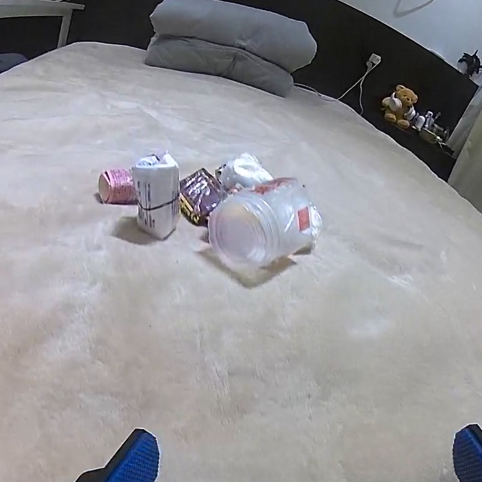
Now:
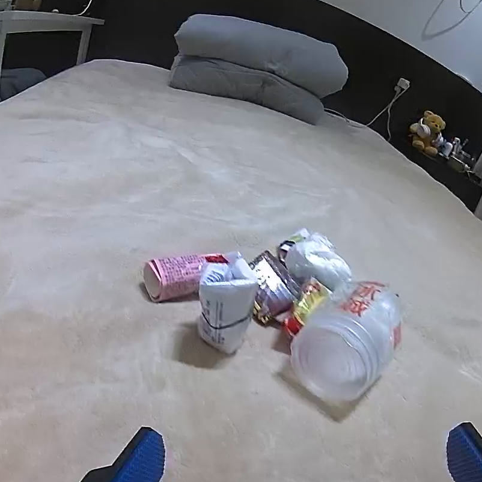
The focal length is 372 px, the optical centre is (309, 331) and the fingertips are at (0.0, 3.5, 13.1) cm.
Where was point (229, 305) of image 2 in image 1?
[155, 186]
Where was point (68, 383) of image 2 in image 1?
[26, 246]
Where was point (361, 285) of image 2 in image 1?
[274, 180]
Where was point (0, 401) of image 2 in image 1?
out of view
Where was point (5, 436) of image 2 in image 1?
out of view
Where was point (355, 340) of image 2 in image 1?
[256, 210]
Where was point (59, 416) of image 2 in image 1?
[14, 260]
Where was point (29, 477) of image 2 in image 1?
out of view
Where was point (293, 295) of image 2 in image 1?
[221, 199]
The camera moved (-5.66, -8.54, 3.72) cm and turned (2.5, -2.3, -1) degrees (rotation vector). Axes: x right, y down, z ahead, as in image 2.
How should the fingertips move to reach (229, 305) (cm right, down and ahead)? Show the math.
Match in image 1: (155, 186)
Lens distortion: too large to triangulate
Depth ≈ 22.4 cm
Right of the camera = (x - centre x) * depth / focal length = (229 - 309) * 22.4 / 372 = -4.8 cm
Down from the camera = (y - centre y) * depth / focal length = (305 - 331) * 22.4 / 372 = -1.6 cm
From the fingertips = (right, down, depth) - fingertips = (-4.8, -1.6, 22.4) - (0.0, 3.5, 13.1) = (-4.8, -5.1, 9.3) cm
Between the fingers? no
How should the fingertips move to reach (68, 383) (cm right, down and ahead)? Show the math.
Match in image 1: (26, 246)
Lens distortion: too large to triangulate
Depth ≈ 17.7 cm
Right of the camera ≈ -13.6 cm
Down from the camera ≈ 2.9 cm
From the fingertips = (right, down, depth) - fingertips = (-13.6, 2.9, 17.7) - (0.0, 3.5, 13.1) = (-13.6, -0.6, 4.6) cm
Between the fingers? no
